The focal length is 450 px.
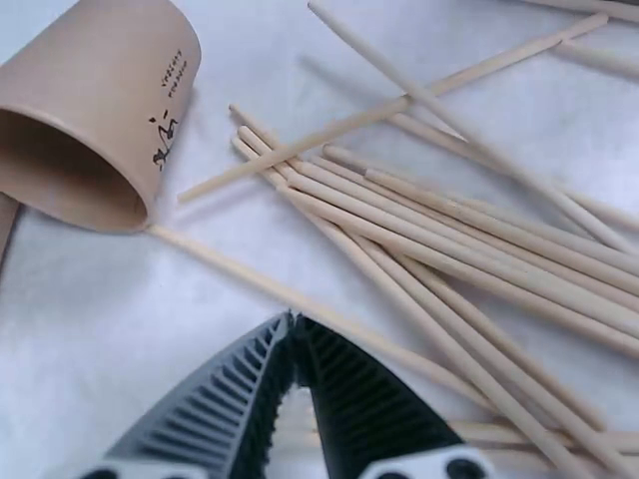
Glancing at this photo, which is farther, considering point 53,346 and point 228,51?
point 228,51

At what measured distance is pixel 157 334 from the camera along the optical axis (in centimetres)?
17.7

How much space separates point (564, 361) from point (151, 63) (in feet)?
0.594

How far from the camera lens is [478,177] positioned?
17.5 cm

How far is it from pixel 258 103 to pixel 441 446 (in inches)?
6.92

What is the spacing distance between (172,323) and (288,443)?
6.4cm

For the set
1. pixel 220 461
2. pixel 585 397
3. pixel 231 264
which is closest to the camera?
pixel 220 461

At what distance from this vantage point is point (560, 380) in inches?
5.61

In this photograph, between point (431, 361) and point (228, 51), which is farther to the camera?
point (228, 51)

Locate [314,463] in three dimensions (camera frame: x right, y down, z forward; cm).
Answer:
(-0.2, 7.3, 14.8)

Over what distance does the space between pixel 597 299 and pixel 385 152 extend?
9.4 cm

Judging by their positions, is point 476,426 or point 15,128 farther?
point 15,128

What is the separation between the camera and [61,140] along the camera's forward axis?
0.655 feet

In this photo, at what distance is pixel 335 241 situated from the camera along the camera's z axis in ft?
0.572

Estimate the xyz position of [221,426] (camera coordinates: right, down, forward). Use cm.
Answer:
(-1.9, 3.5, 8.6)

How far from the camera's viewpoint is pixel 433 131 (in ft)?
0.611

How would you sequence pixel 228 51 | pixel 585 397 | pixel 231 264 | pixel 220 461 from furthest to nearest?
pixel 228 51 → pixel 231 264 → pixel 585 397 → pixel 220 461

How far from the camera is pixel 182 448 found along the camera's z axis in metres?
0.081

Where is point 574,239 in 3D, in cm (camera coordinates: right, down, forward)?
(8.7, 0.0, 15.4)

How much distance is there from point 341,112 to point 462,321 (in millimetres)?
105

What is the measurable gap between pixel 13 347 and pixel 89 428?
0.173 ft

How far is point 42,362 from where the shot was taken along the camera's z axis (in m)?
0.182

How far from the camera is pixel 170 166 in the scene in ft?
0.695
